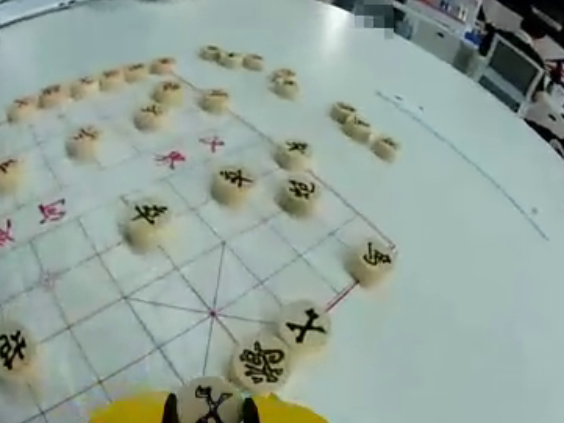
| dist the surface at (x=133, y=47) to the surface at (x=116, y=38) | 5.8 centimeters |
| the surface at (x=163, y=281)-the surface at (x=116, y=38) closer to camera | the surface at (x=163, y=281) |
| estimated depth of the surface at (x=42, y=133) | 20.4 centimeters |
| depth at the surface at (x=133, y=47) | 34.9 centimeters |
| camera-to-surface at (x=161, y=203) distance | 16.9 centimeters |
| camera-to-surface at (x=274, y=337) distance | 13.5 centimeters |
| real distance the surface at (x=182, y=392) to the surface at (x=274, y=337) | 4.6 centimeters |
| the surface at (x=182, y=392) distance from viewpoint | 10.4 centimeters |
